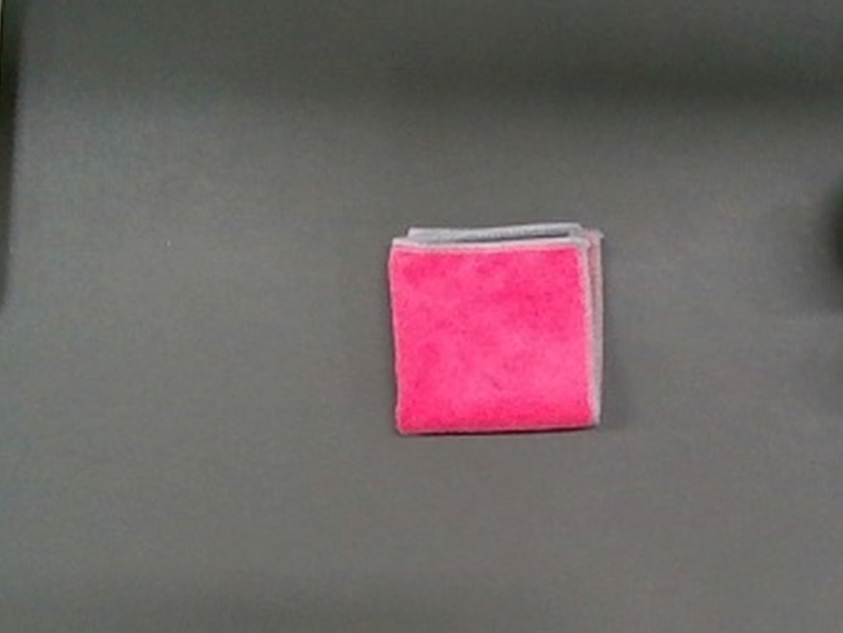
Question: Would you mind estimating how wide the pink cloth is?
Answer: 12.2 centimeters.

